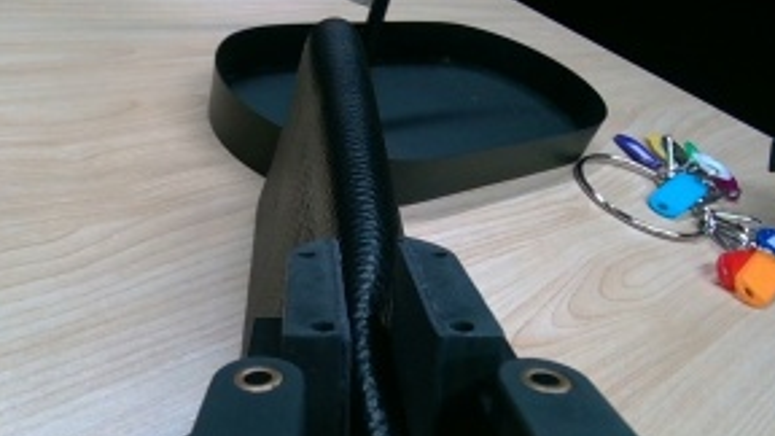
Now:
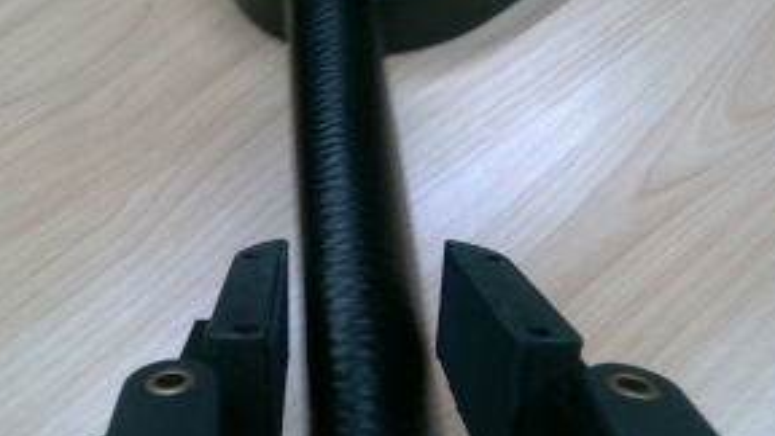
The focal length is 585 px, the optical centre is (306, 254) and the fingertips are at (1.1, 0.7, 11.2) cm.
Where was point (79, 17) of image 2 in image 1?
[67, 89]
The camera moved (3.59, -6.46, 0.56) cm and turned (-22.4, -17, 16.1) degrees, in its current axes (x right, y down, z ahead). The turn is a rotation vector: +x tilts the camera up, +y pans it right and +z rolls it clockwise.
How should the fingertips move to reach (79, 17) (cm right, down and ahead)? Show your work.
Same point in image 1: (67, 89)
Lens distortion: small
Corrected for the turn = (67, 89) rotated by (22.4, 17, -16.1) degrees = (155, -109)
Disparity in y = -109 - 17 = -126 px
Pixels from centre = -109 - 254 = -363 px
Depth = (focal length * move down - pixels from centre * move ahead) / disparity = (585 * (-6.46) - (-363) * 0.56) / (-126) = (-3779.1 - (-203.28)) / (-126) = -3575.82 / (-126) = 28.4 cm
Right of the camera = (x - centre x) * depth / focal length = (79 - 306) * 28.4 / 585 = -11.0 cm
Down from the camera = (y - centre y) * depth / focal length = (17 - 254) * 28.4 / 585 = -11.5 cm
From the fingertips = (right, down, depth) - fingertips = (-11.0, -11.5, 28.4) - (1.1, 0.7, 11.2) = (-12.1, -12.2, 17.2) cm
Would closing now pinch that exact spot? no
